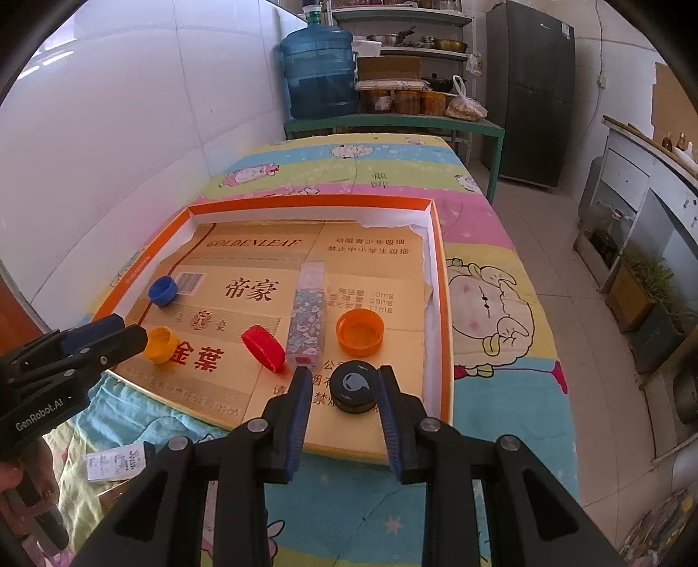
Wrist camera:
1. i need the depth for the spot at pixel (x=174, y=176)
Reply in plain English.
Somewhere near 37.6 centimeters.
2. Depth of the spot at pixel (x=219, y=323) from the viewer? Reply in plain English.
The spot at pixel (x=219, y=323) sits about 19.4 centimeters away.
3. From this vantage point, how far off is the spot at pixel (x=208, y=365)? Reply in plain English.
Looks like 17.1 centimeters.
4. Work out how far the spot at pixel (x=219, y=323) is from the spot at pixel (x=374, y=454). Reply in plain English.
~14.8 centimeters
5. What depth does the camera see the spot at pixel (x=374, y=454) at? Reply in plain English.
12.6 centimeters from the camera.
